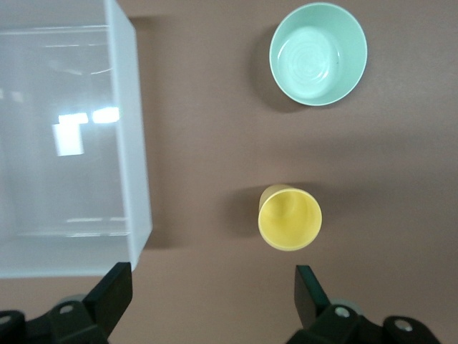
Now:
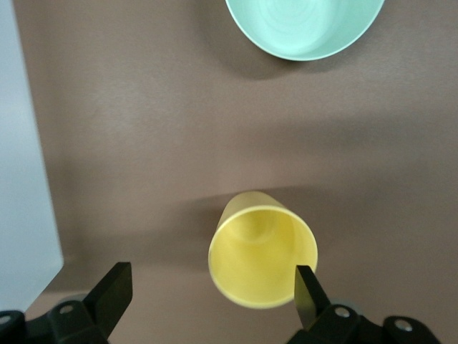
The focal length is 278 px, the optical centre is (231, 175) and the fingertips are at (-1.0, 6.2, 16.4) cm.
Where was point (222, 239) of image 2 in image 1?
[262, 214]
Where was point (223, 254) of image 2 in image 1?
[264, 222]
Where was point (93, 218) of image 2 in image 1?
[174, 200]
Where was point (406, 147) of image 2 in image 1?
[382, 158]
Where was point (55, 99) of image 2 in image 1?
[156, 123]
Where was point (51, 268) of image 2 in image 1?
[145, 234]
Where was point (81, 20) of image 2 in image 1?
[177, 75]
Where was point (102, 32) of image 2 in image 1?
[189, 81]
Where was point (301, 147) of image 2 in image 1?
[312, 156]
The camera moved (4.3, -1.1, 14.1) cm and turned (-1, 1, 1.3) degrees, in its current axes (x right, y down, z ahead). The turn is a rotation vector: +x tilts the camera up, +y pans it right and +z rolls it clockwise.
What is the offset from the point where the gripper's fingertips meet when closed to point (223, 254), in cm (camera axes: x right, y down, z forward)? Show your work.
Same point in image 1: (264, 222)
Lens distortion: small
Without the rotation = (264, 222) rotated by (1, -1, -1.3) degrees = (260, 216)
Parallax in y = 216 - 254 = -38 px
Pixels from centre = 216 - 175 = 41 px
Depth = (focal length * move down - pixels from centre * move ahead) / parallax = (278 * (-1.1) - 41 * 14.1) / (-38) = (-305.8 - 578.1) / (-38) = -883.9 / (-38) = 23.3 cm
Right of the camera = (x - centre x) * depth / focal length = (223 - 231) * 23.3 / 278 = -0.7 cm
Down from the camera = (y - centre y) * depth / focal length = (254 - 175) * 23.3 / 278 = 6.6 cm
Offset = (right, down, depth) - fingertips = (-0.7, 6.6, 23.3) - (-1.0, 6.2, 16.4) = (0.3, 0.4, 6.9) cm
Would the fingertips close on that exact spot? no
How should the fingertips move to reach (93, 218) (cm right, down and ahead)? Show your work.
Same point in image 1: (174, 200)
Lens distortion: small
Without the rotation = (174, 200) rotated by (1, -1, -1.3) degrees = (170, 197)
Parallax in x = 170 - 93 = 77 px
Pixels from centre = 170 - 231 = -61 px
Depth = (focal length * move right - pixels from centre * move ahead) / parallax = (278 * 4.3 - (-61) * 14.1) / 77 = (1195.4 - (-860.1)) / 77 = 2055.5 / 77 = 26.7 cm
Right of the camera ≈ -13.3 cm
Down from the camera ≈ 4.3 cm
Offset = (right, down, depth) - fingertips = (-13.3, 4.3, 26.7) - (-1.0, 6.2, 16.4) = (-12.3, -1.9, 10.3) cm
Would the fingertips close on that exact spot? no
